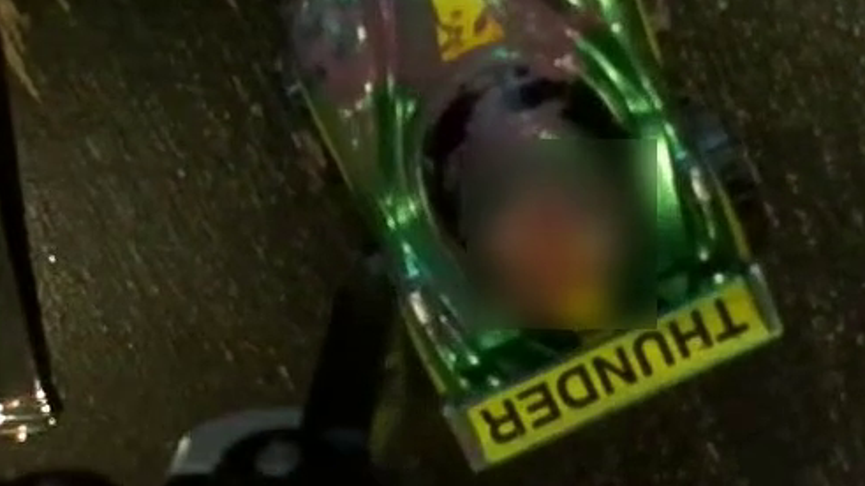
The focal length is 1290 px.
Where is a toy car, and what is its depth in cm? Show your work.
Position in the image: (552, 194)
Opposite edges: (360, 216), (657, 78)
Apparent size = sqrt((657 - 360)**2 + (216 - 78)**2) = 327 px
Physical size ~ 4.9 cm
Depth = focal length * physical size / apparent size = 1290 * 4.9 / 327 = 19.3 cm
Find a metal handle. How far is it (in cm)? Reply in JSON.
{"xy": [4, 397], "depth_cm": 22.8}
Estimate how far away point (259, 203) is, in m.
0.223
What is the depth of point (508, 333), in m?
0.191
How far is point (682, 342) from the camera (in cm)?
18.8
